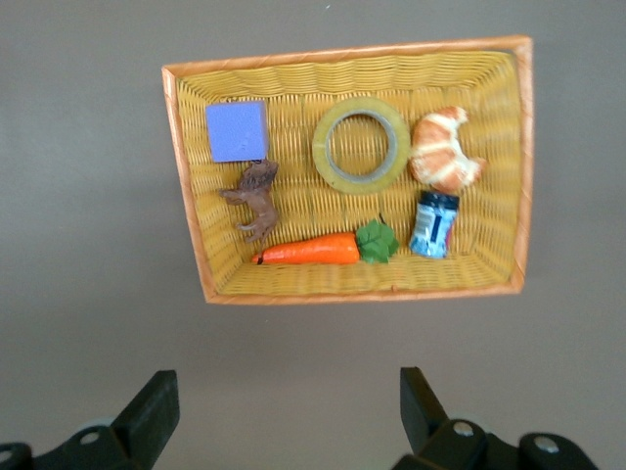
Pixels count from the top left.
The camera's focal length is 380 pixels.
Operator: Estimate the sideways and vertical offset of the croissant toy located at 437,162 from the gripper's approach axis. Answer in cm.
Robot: Move 15 cm to the right and 11 cm up.
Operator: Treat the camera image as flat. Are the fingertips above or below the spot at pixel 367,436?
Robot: In the camera image, the fingertips are above the spot at pixel 367,436.
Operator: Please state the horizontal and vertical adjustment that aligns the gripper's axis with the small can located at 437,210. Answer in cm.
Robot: To center the small can located at 437,210 on the tool axis, the gripper moves 16 cm to the right and 6 cm up.
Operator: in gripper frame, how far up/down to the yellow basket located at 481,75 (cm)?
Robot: It's 21 cm up.
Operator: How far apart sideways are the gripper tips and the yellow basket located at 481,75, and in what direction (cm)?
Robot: It comes to 20 cm to the right.
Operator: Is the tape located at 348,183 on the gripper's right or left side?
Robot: For the tape located at 348,183, it's right.
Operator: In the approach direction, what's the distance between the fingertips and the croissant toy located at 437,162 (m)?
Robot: Roughly 0.28 m.
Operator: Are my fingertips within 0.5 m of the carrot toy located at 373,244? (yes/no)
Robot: yes
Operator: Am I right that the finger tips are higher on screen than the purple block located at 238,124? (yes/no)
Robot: No.
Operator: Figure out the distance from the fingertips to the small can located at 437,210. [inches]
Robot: The gap is 13 in.
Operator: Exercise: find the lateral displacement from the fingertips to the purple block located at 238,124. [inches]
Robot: Estimate: 3 in to the left.
